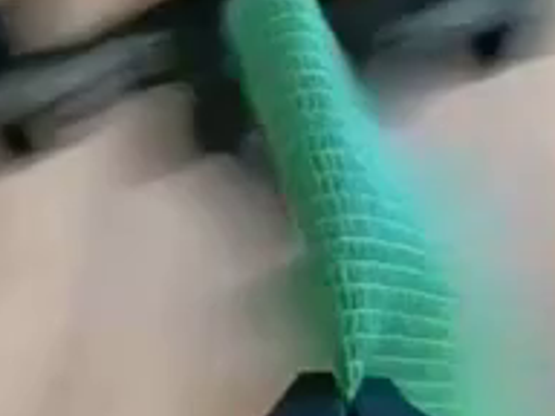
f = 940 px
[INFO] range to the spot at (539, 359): 0.415 m
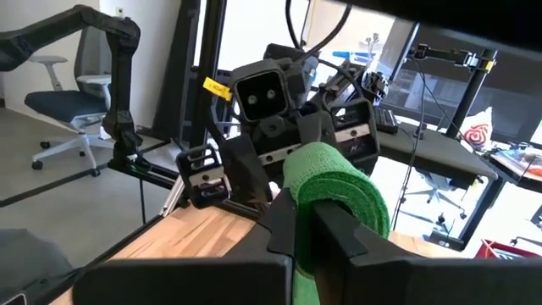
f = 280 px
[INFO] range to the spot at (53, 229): 1.553 m
